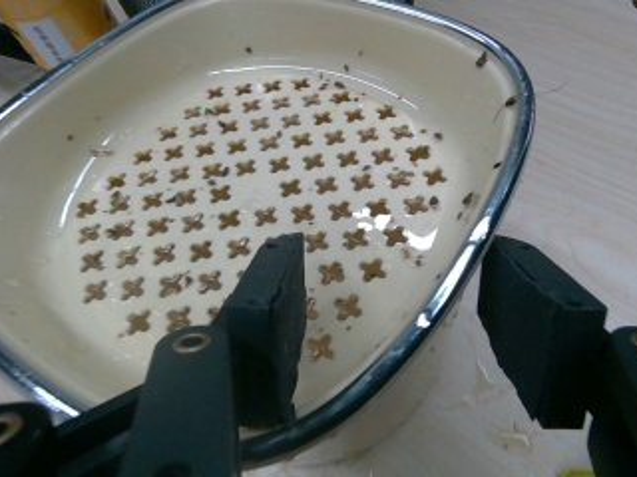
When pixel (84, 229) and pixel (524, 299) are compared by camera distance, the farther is pixel (84, 229).
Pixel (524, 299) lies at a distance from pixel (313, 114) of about 4.0 inches.
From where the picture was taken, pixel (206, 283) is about 4.6 inches away.
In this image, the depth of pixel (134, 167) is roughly 5.9 inches.
